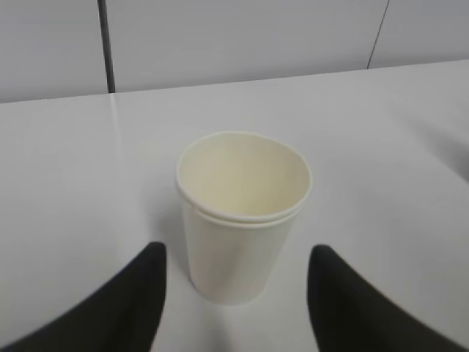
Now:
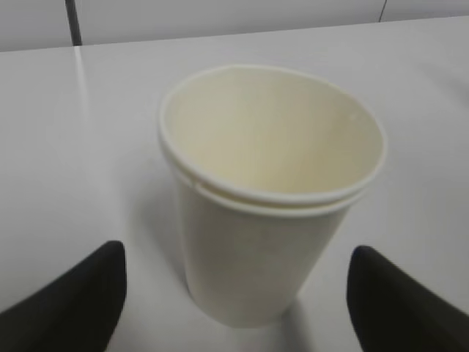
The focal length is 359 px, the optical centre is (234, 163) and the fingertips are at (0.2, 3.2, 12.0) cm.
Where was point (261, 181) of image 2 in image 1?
[242, 205]
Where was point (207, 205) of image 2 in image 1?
[202, 221]
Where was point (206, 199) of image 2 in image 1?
[201, 218]
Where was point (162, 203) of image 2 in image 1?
[174, 217]
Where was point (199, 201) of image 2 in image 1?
[197, 218]
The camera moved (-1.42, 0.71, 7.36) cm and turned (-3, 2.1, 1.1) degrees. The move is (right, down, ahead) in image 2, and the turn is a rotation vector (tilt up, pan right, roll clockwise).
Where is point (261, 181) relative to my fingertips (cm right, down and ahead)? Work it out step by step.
In image 1: (242, 205)
Lens distortion: small
With the camera's turn undone = (242, 205) rotated by (3, -2.1, -1.1) degrees = (229, 186)
Parallax in x = 229 − 261 = -32 px
Pixels from centre = 229 − 234 = -5 px
Depth = (focal length × move right − pixels from centre × move ahead) ÷ parallax = (359 × (-1.42) − (-5) × 7.36) ÷ (-32) = (-509.78 − (-36.8)) ÷ (-32) = -472.98 ÷ (-32) = 14.8 cm
Right of the camera = (x − centre x) × depth ÷ focal length = (261 − 234) × 14.8 ÷ 359 = 1.1 cm
Down from the camera = (y − centre y) × depth ÷ focal length = (181 − 163) × 14.8 ÷ 359 = 0.7 cm
From the fingertips = (right, down, depth) − fingertips = (1.1, 0.7, 14.8) − (0.2, 3.2, 12.0) = (0.9, -2.5, 2.8) cm
If I closed now, would that point be between the fingertips? no
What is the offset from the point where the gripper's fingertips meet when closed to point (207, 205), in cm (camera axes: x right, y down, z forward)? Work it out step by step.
In image 1: (202, 221)
Lens distortion: small
With the camera's turn undone = (202, 221) rotated by (3, -2.1, -1.1) degrees = (190, 203)
Parallax in x = 190 − 207 = -17 px
Pixels from centre = 190 − 234 = -44 px
Depth = (focal length × move right − pixels from centre × move ahead) ÷ parallax = (359 × (-1.42) − (-44) × 7.36) ÷ (-17) = (-509.78 − (-323.84)) ÷ (-17) = -185.94 ÷ (-17) = 10.9 cm
Right of the camera = (x − centre x) × depth ÷ focal length = (207 − 234) × 10.9 ÷ 359 = -0.8 cm
Down from the camera = (y − centre y) × depth ÷ focal length = (205 − 163) × 10.9 ÷ 359 = 1.3 cm
From the fingertips = (right, down, depth) − fingertips = (-0.8, 1.3, 10.9) − (0.2, 3.2, 12.0) = (-1.0, -1.9, -1.1) cm
If I closed now, would that point be between the fingertips? no
